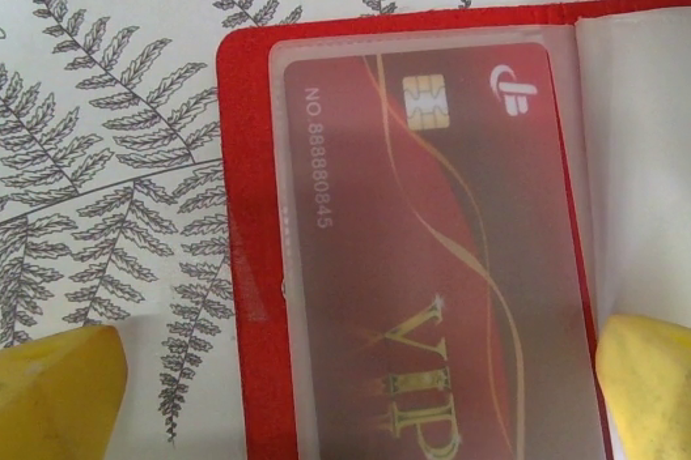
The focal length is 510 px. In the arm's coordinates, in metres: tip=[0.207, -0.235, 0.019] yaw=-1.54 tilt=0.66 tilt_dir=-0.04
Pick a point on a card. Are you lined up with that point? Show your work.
Card: pixel (440, 332)
Spot straight below the gripper: (357, 341)
Error right in the picture ≈ 0.017 m
Error up in the picture ≈ 0.001 m
Picture right, in the arm's axes = (cos(yaw), sin(yaw)) = (cos(-1.54), sin(-1.54)) = (0.031, -1.000)
Picture up, in the arm's axes = (-sin(yaw), cos(yaw)) = (1.000, 0.031)
Move = error right × picture right + error up × picture up = 0.017 × (0.031, -1.000) + 0.001 × (1.000, 0.031) = (0.002, -0.017) m
New position = tip + move = (0.207, -0.235) + (0.002, -0.017) = (0.209, -0.252) m
Length of the move = √(0.002² + (-0.017)²) = 0.017 m
Lined up (within 0.02 m)? 0.017 < 0.02, so yes
